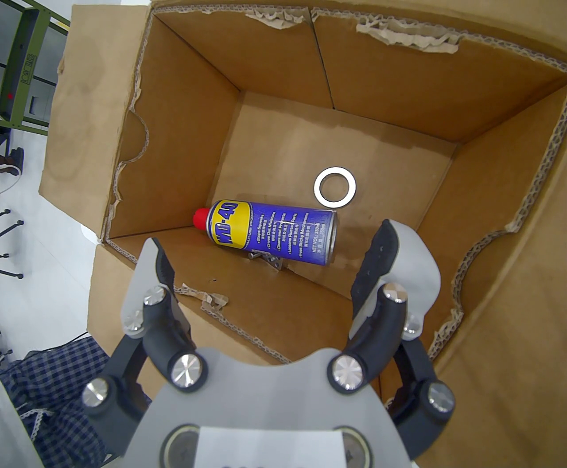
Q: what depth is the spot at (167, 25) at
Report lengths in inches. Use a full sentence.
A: The spot at (167, 25) lies at roughly 7.2in from the camera.
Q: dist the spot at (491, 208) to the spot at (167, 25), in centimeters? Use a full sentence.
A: The straight-line distance between the spot at (491, 208) and the spot at (167, 25) is 29.9cm.
